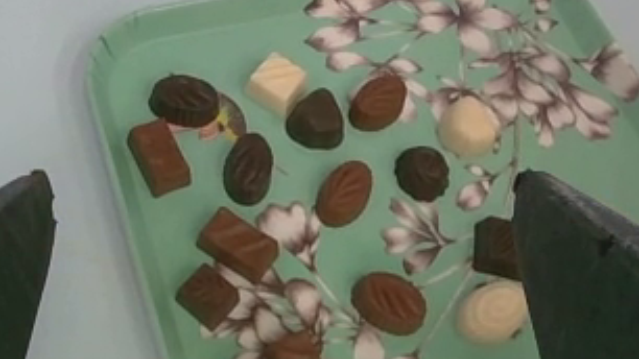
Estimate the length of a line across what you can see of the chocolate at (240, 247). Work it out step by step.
Actual size ≈ 3.5 cm
Endpoints: (206, 226), (270, 266)
Apparent size = √((270 − 206)² + (266 − 226)²) = 75 px
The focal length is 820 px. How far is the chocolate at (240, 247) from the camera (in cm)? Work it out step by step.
Distance = focal length × actual size / apparent size = 820 × 3.5 / 75 = 38.3 cm
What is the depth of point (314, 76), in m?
0.455
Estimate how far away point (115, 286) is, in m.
0.373
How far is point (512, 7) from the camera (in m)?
0.511
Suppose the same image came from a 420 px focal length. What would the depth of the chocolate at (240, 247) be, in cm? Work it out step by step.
Distance = focal length × actual size / apparent size = 420 × 3.5 / 75 = 19.6 cm
